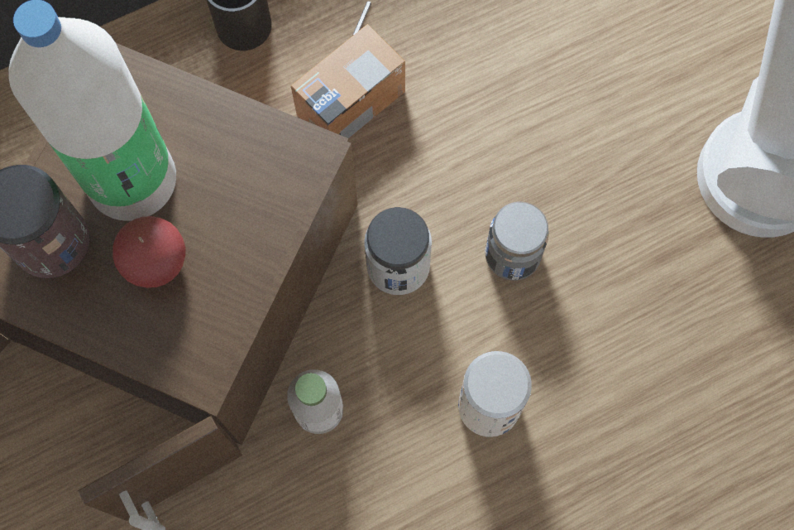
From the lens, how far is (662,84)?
4.430ft

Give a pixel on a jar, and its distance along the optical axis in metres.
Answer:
(516, 241), 1.194 metres

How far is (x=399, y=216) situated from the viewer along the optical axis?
119.3cm

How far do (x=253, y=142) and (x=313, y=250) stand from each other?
124 millimetres

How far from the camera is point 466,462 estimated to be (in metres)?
1.221

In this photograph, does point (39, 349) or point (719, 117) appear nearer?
point (39, 349)

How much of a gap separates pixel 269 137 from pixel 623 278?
0.424 metres

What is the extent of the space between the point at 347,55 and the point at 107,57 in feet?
1.385

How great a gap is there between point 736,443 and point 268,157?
57.3cm

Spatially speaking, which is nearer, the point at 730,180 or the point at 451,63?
the point at 730,180

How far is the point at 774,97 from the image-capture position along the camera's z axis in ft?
3.545

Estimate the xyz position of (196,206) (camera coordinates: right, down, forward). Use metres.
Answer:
(-0.194, -0.056, 1.122)

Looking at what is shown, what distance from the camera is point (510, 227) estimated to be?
1199 millimetres

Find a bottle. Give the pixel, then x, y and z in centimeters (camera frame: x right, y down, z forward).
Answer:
(315, 401), at (-7.9, 13.2, 112.6)

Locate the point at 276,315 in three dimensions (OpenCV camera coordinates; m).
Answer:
(-0.117, 0.049, 1.132)

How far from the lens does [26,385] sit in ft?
4.094

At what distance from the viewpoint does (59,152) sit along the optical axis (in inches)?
38.39

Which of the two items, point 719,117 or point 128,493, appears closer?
point 128,493

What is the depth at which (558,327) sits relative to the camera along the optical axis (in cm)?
126.4
